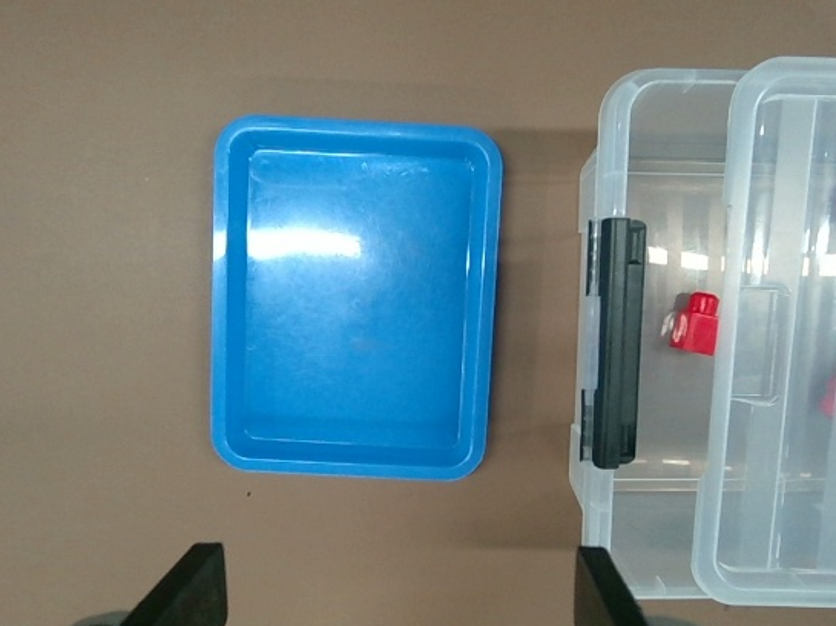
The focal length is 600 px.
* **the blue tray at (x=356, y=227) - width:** 26.3 cm
